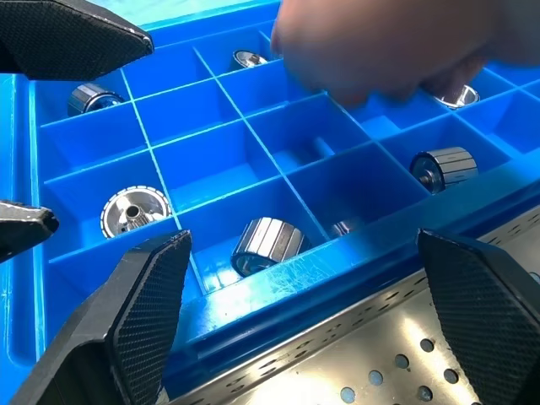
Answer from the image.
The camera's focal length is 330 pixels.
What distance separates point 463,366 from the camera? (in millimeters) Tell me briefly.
The estimated depth of point 463,366 from the camera is 80 mm.

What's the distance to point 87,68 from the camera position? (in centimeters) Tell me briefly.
The distance between the lens and point 87,68 is 10.8 cm.

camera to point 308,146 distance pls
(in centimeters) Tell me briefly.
Point 308,146 lies at roughly 23.4 cm from the camera.

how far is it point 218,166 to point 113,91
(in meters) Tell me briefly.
The vector from point 218,166 to point 113,91 has a length of 0.106 m.

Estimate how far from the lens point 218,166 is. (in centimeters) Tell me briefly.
The camera sees point 218,166 at a depth of 21.4 cm.

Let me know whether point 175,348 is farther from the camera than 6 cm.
Yes

